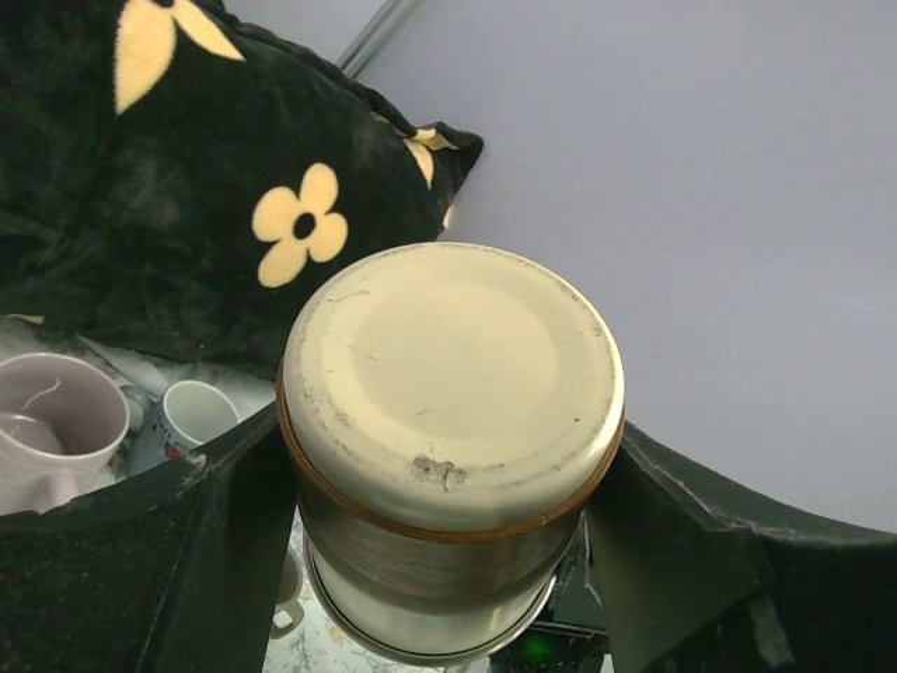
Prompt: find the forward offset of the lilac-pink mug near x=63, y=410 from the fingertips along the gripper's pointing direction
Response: 0.148 metres.

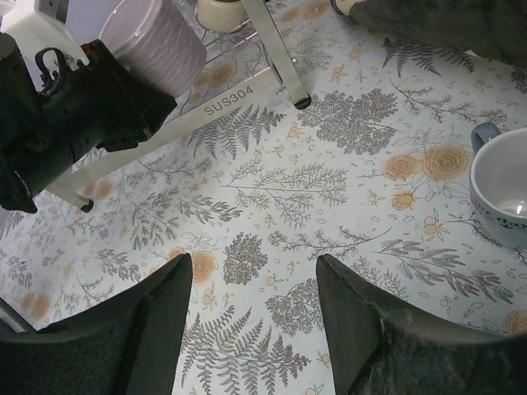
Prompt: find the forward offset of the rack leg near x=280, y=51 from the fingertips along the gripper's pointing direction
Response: 0.307 metres.

